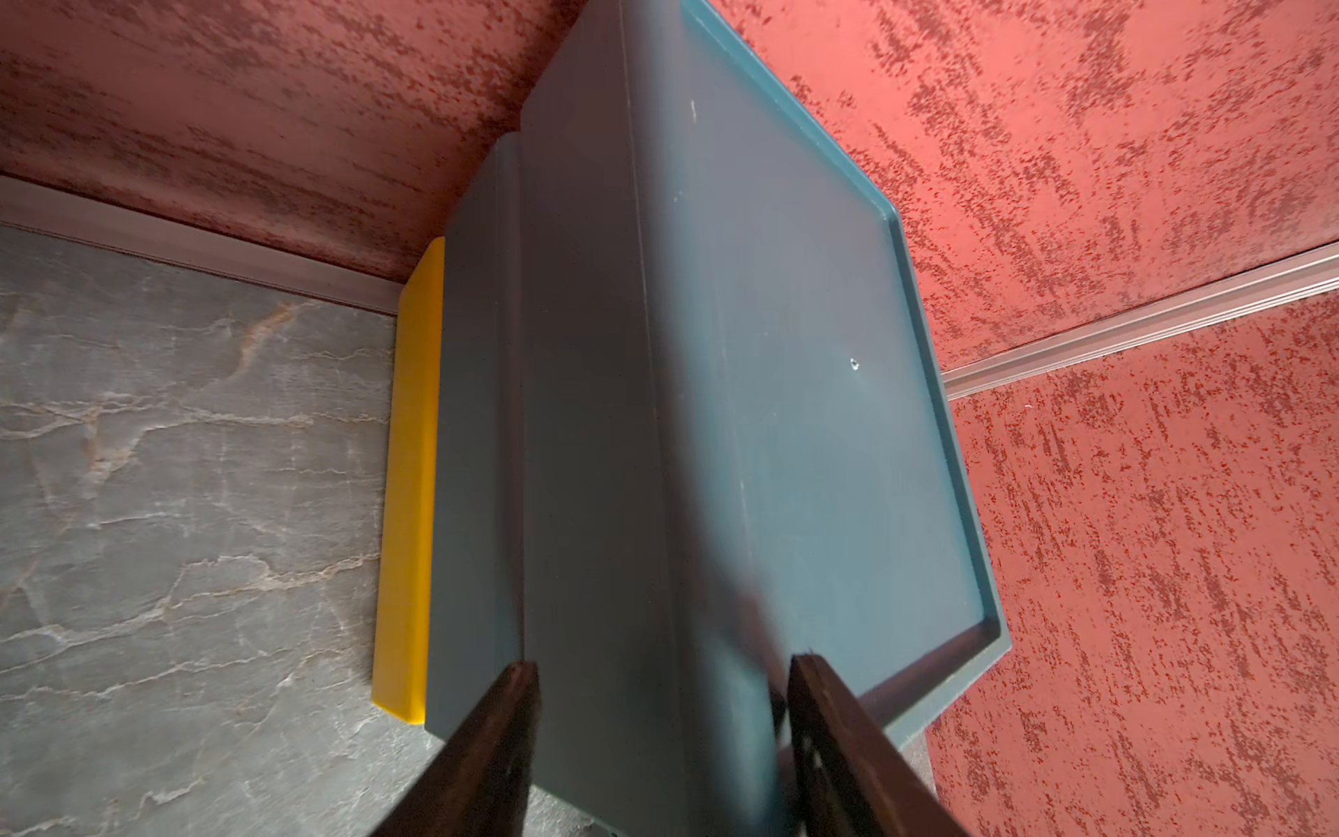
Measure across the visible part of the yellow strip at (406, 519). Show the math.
True size ≈ 19.5 cm
Edge pixels: (397, 717), (418, 265)
Size in the image = √((418 - 397)² + (717 - 265)²) = 452 px
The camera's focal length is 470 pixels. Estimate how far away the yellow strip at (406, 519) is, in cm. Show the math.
Distance from the camera = focal length × true size / size in the image = 470 × 19.5 / 452 = 20.3 cm
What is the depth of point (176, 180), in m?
0.219
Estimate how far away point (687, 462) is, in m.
0.088
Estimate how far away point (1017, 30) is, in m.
0.197
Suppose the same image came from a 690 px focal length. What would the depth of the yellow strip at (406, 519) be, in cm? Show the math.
Distance from the camera = focal length × true size / size in the image = 690 × 19.5 / 452 = 29.8 cm
